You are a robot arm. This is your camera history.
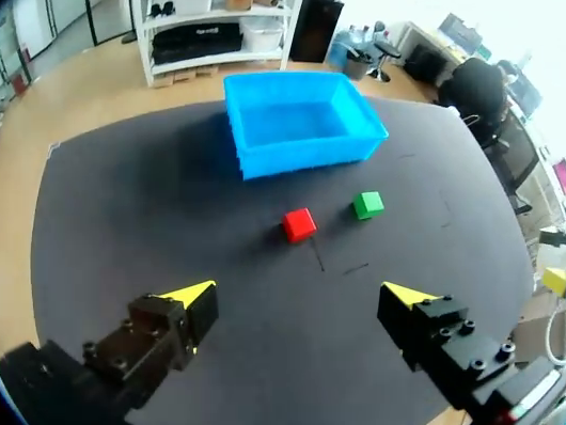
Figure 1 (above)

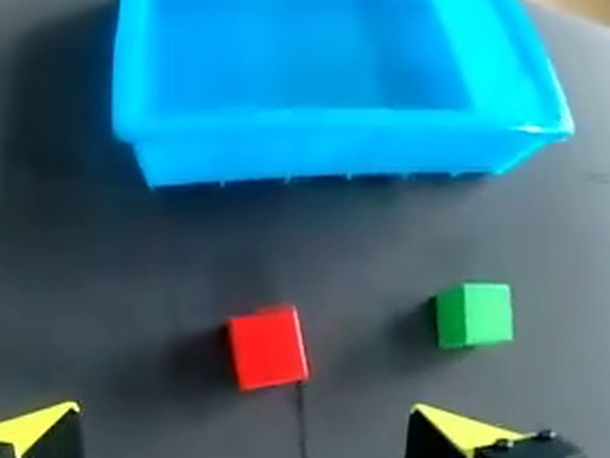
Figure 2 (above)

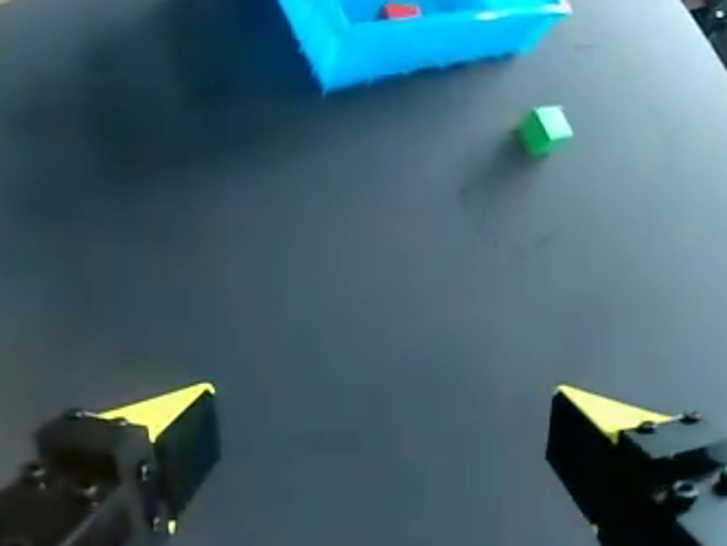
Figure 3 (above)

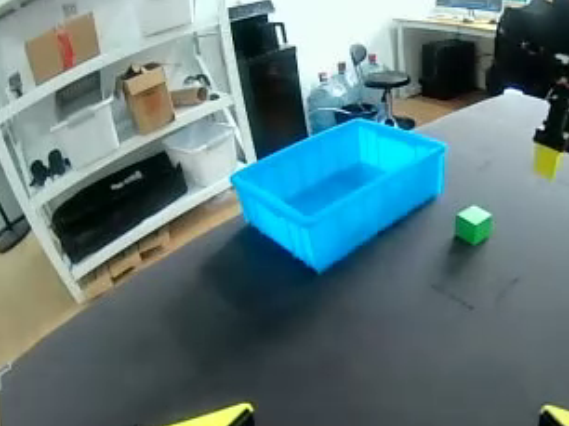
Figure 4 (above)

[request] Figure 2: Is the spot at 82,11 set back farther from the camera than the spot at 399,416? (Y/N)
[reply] Y
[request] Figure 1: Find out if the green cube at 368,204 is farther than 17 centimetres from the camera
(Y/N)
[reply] Y
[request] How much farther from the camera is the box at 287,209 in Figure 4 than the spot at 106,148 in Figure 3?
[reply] 15 centimetres
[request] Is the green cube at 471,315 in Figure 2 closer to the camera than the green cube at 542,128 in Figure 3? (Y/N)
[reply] Y
